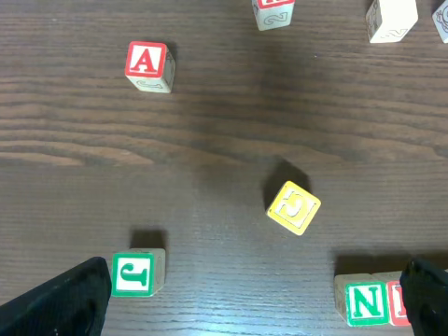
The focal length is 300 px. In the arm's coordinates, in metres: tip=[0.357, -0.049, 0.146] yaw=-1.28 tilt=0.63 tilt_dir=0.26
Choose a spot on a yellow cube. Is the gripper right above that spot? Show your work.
Yellow cube: pixel (293, 208)
Where the gripper would land: (247, 242)
Offset right in the image ~ 0.033 m
Offset up in the image ~ 0.028 m
Image right, in the arm's axes = (cos(yaw), sin(yaw)) = (cos(-1.28), sin(-1.28)) = (0.287, -0.958)
Image up, in the arm's axes = (-sin(yaw), cos(yaw)) = (0.958, 0.287)
Move = offset right * image right + offset up * image up = 0.033 * (0.287, -0.958) + 0.028 * (0.958, 0.287) = (0.036, -0.024) m
New position = tip + move = (0.357, -0.049) + (0.036, -0.024) = (0.393, -0.073) m
Length of the move = sqrt(0.036**2 + (-0.024)**2) = 0.043 m
Lined up (within 0.02 m)? 0.043 >= 0.02, so no
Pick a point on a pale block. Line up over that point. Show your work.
Pale block: pixel (393, 17)
Where the gripper would land: (247, 242)
Offset right in the image ~ 0.117 m
Offset up in the image ~ 0.182 m
Image right, in the arm's axes = (cos(yaw), sin(yaw)) = (cos(-1.28), sin(-1.28)) = (0.287, -0.958)
Image up, in the arm's axes = (-sin(yaw), cos(yaw)) = (0.958, 0.287)
Move = offset right * image right + offset up * image up = 0.117 * (0.287, -0.958) + 0.182 * (0.958, 0.287) = (0.208, -0.060) m
New position = tip + move = (0.357, -0.049) + (0.208, -0.060) = (0.565, -0.109) m
Length of the move = sqrt(0.208**2 + (-0.060)**2) = 0.216 m
Lined up to begin with (within 0.02 m)? 0.216 >= 0.02, so no
